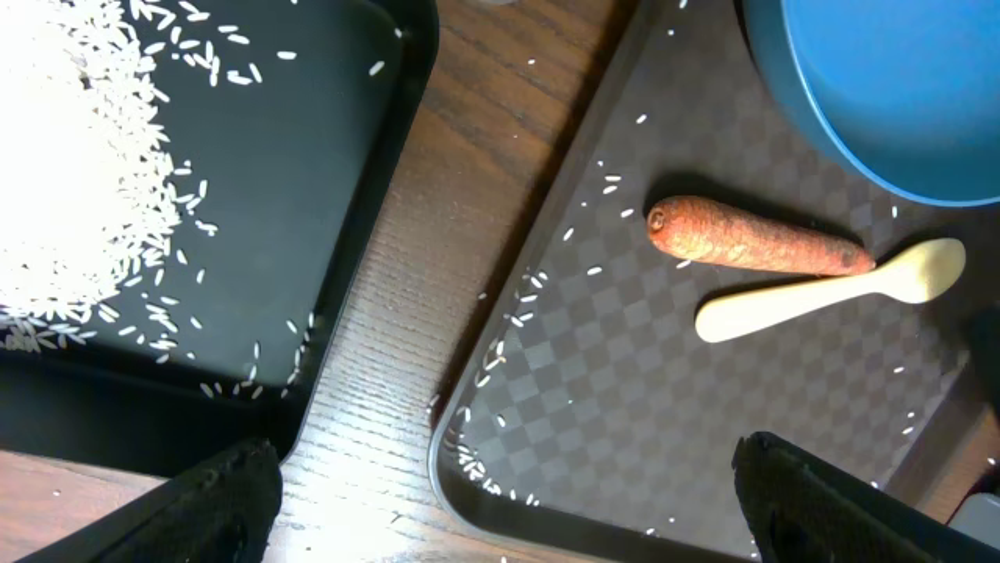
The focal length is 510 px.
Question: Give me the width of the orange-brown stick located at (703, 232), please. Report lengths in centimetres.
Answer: 2.2

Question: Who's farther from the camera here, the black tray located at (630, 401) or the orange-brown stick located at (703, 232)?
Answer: black tray

